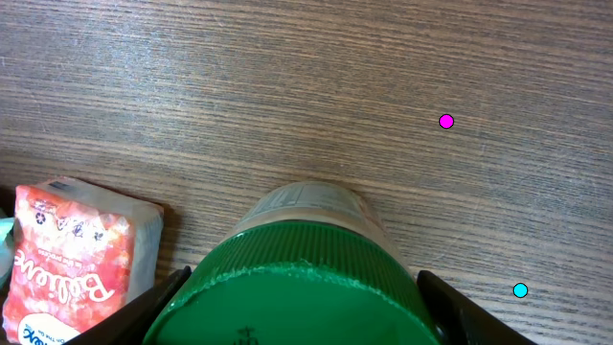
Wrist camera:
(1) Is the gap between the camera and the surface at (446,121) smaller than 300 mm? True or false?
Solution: true
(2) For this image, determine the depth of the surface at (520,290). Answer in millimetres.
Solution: around 136 mm
